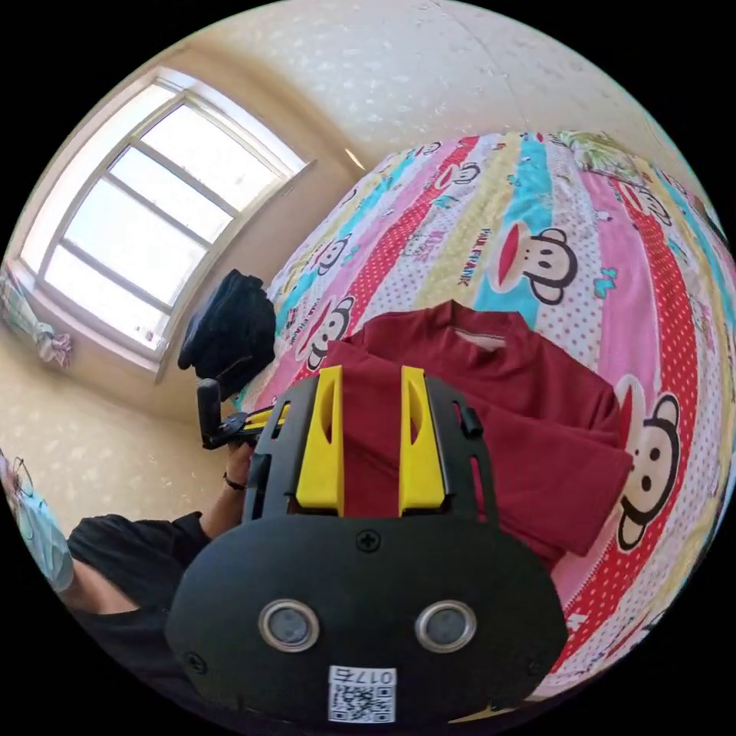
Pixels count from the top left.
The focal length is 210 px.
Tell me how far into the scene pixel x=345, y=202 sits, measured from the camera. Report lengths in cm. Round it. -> 98 cm
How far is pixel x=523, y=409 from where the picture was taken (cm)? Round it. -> 25 cm
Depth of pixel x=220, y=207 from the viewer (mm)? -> 1050 mm
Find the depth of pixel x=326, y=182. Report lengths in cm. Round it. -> 126 cm
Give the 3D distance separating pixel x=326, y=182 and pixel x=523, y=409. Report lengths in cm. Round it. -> 192 cm
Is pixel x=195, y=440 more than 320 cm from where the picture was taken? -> nope
